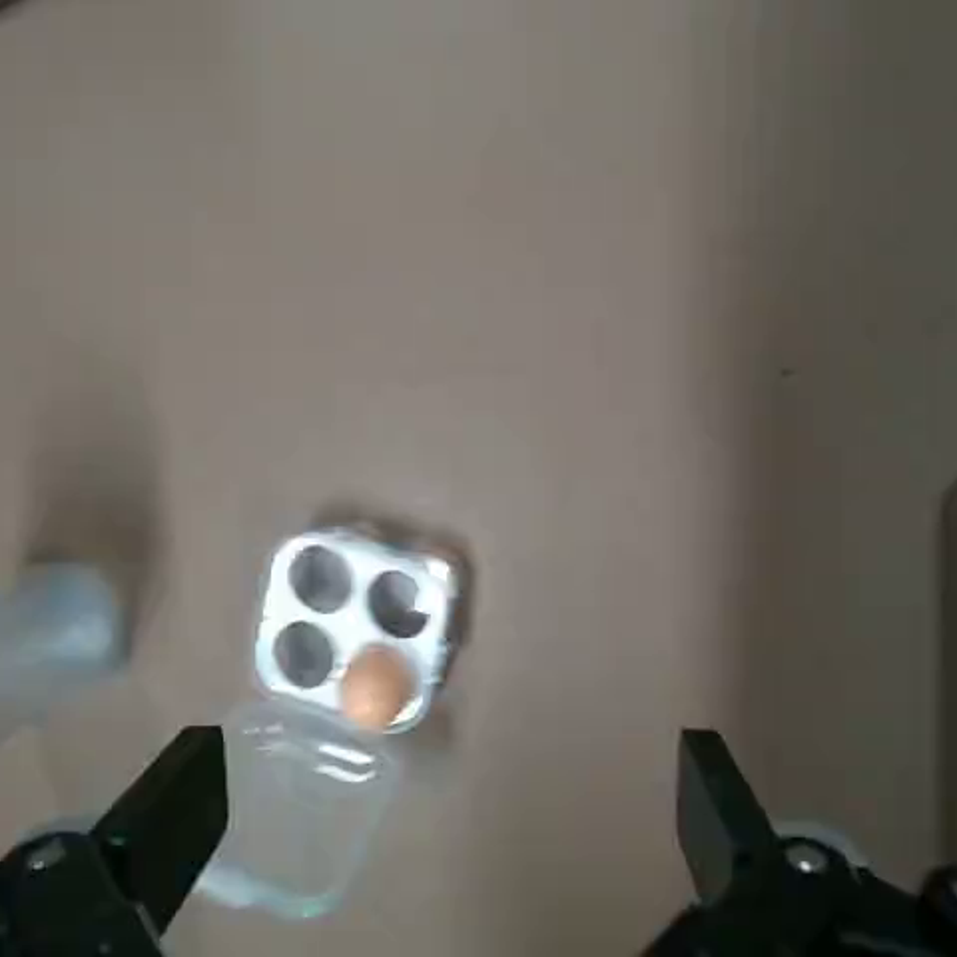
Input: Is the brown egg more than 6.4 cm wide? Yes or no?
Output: No
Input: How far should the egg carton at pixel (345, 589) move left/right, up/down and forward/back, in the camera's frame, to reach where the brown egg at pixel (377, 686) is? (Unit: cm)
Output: Right: 2.3 cm; down: 4.9 cm; back: 2.9 cm
